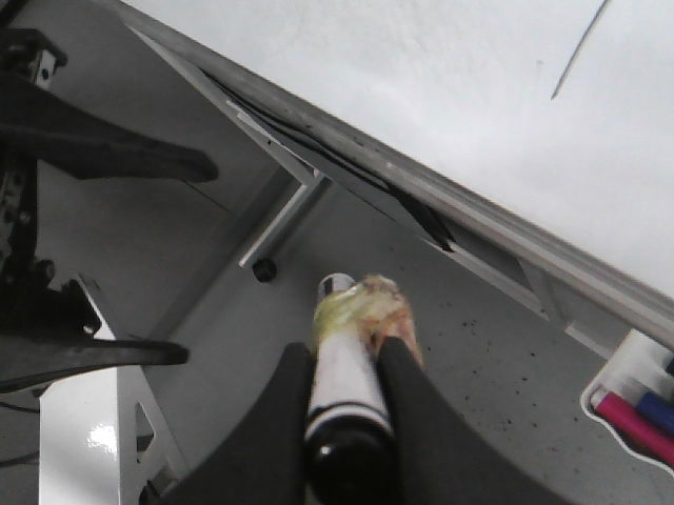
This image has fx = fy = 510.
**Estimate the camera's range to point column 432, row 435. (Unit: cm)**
Around 7.5 centimetres.

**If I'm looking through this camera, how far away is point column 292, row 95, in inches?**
13.4 inches.

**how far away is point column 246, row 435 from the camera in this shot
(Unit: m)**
0.077 metres or so.

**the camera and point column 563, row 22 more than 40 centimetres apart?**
Nope.

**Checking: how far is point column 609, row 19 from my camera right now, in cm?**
Maybe 17.5 centimetres.

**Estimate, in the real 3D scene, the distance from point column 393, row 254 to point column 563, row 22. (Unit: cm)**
The distance is about 110.1 centimetres.

